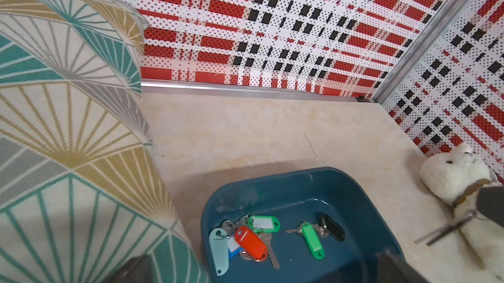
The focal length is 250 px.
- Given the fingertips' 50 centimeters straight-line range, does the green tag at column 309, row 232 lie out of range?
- Nope
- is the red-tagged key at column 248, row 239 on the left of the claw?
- Yep
